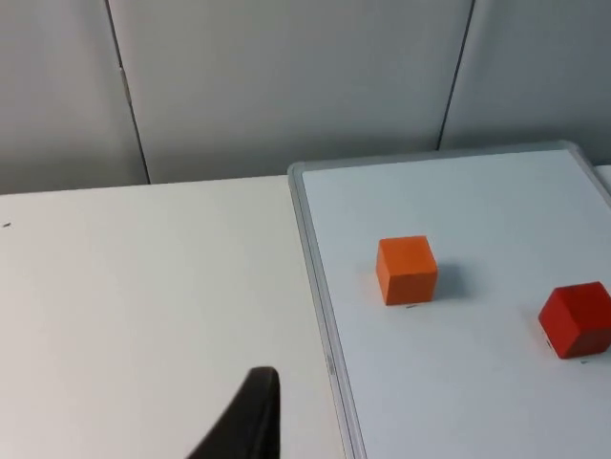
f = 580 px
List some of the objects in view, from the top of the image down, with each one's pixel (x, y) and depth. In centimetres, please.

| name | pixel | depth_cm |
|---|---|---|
| orange cube | [407, 271] | 57.4 |
| whiteboard | [132, 318] | 60.0 |
| red cube | [576, 319] | 53.9 |
| whiteboard | [472, 372] | 55.9 |

